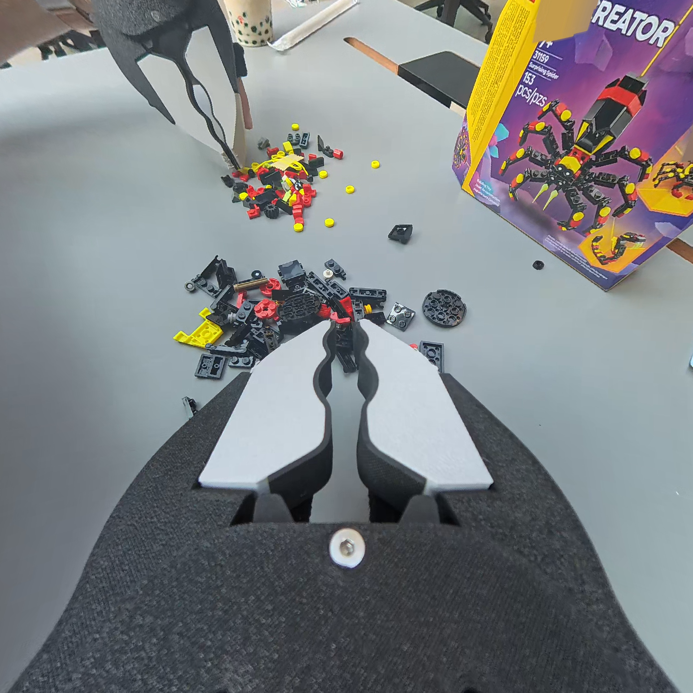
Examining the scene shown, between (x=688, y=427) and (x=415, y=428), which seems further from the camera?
(x=688, y=427)

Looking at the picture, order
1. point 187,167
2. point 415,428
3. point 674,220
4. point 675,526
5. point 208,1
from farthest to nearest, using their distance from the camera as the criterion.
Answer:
1. point 187,167
2. point 208,1
3. point 674,220
4. point 675,526
5. point 415,428

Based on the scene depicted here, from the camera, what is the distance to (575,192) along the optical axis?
0.211 m

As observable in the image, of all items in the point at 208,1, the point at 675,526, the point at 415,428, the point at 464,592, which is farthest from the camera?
the point at 208,1

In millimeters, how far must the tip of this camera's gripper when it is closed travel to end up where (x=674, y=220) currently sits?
214

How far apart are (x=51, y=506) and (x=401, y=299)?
0.249 meters

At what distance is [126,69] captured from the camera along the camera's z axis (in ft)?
0.745

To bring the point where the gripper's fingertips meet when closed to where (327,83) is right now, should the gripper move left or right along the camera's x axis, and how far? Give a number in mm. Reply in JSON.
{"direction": "left", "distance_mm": 24}

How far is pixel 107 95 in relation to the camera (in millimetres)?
363

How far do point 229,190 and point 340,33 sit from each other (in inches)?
15.73

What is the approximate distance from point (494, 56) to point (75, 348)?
0.377 m

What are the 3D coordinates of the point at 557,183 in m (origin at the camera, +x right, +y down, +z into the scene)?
(0.158, -0.122, 0.218)

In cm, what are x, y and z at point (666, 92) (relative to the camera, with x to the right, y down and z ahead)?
(17.2, -13.6, 15.6)

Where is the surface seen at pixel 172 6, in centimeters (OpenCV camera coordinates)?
(-12.6, -24.6, 21.1)

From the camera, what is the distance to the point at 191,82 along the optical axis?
247 mm

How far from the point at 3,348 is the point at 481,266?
36.0cm

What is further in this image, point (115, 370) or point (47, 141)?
point (47, 141)

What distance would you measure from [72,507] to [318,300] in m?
0.184

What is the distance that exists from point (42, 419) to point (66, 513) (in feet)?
0.206

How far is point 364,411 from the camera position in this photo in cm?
8.0

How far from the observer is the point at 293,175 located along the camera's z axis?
0.274 m

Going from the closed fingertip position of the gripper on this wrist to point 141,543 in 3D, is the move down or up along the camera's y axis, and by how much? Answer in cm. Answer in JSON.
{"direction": "down", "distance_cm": 4.6}

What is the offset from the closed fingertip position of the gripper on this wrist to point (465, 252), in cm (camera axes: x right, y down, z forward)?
(10.2, -7.0, 10.5)

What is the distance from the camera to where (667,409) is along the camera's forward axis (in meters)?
0.187

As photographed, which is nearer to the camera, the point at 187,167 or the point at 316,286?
the point at 316,286

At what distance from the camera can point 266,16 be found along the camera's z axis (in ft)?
1.345

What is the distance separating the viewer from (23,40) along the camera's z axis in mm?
253
